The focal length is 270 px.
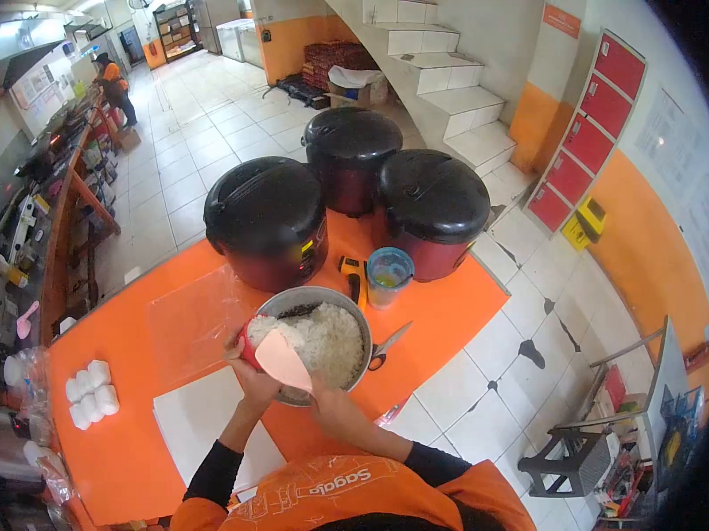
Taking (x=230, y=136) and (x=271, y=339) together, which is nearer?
(x=271, y=339)

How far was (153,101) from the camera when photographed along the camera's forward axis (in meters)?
2.736

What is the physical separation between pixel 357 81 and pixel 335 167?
7.282 feet

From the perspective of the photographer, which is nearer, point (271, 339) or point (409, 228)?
point (271, 339)

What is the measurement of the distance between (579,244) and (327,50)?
3090 millimetres

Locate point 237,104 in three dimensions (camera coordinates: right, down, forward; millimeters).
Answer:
(-1298, -1892, 2544)

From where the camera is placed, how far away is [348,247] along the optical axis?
0.736m

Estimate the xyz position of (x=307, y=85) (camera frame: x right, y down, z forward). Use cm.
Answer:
(-45.1, -198.1, 249.4)

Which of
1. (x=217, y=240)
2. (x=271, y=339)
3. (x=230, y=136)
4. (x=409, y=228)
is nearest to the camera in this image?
(x=271, y=339)

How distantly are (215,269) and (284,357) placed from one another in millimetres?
458

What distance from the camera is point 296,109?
2.533m

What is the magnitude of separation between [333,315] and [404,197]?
0.941 ft

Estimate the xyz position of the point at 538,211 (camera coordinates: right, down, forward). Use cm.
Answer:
(152.4, -42.9, 182.4)

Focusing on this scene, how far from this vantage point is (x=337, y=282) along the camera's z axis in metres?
0.682

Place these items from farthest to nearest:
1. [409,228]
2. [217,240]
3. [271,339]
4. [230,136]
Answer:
1. [230,136]
2. [409,228]
3. [217,240]
4. [271,339]

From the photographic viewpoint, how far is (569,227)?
5.675 feet

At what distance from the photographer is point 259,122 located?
2.385 m

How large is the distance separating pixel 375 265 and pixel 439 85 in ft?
5.918

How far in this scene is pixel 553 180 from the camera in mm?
1638

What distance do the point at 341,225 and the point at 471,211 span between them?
14.94 inches

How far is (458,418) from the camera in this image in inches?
49.03

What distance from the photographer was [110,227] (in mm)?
1614
